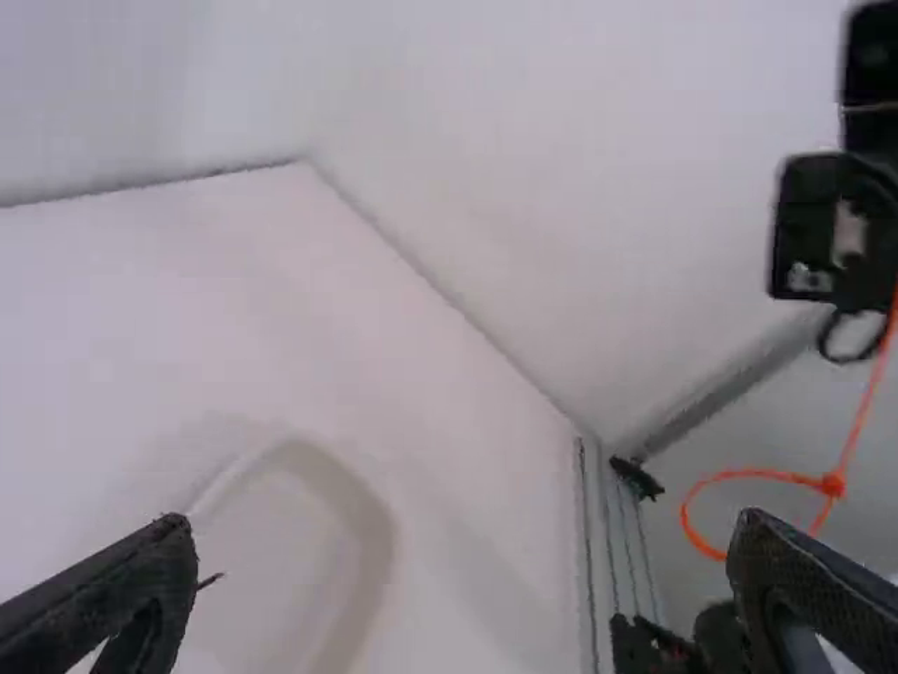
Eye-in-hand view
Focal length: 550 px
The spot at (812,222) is 38.8 cm above the table.
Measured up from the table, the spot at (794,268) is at 37.1 cm.
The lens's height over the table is 33.7 cm.
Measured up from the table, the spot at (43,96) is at 9.8 cm.
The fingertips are 28.0 cm off the table.
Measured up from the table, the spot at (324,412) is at 0.0 cm.
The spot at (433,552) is 0.0 cm above the table.
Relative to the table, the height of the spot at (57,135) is 6.2 cm.
